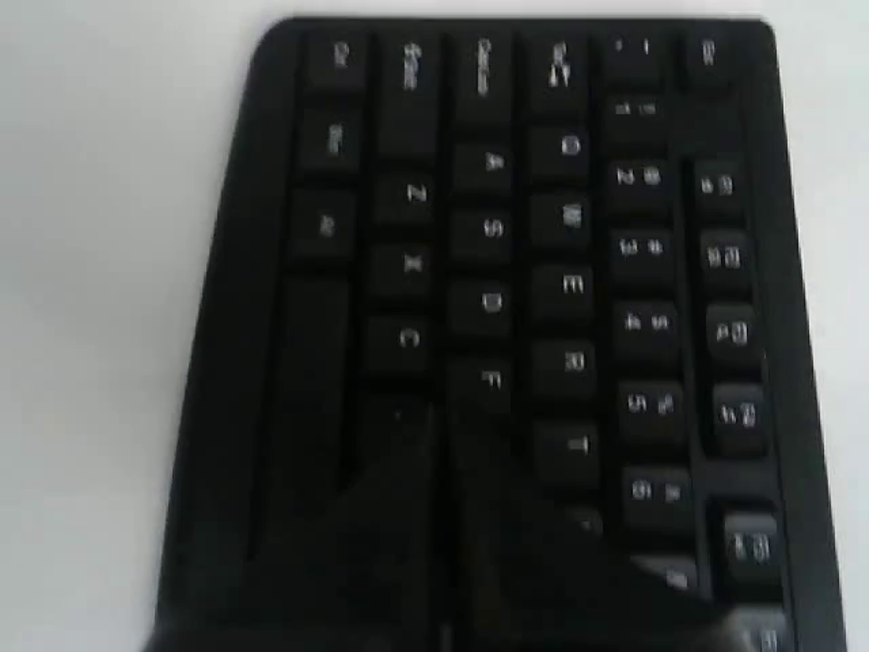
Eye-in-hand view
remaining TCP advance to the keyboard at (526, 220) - 6 centimeters.
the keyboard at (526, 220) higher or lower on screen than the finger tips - Higher.
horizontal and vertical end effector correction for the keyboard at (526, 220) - 2 centimeters right, 3 centimeters up.
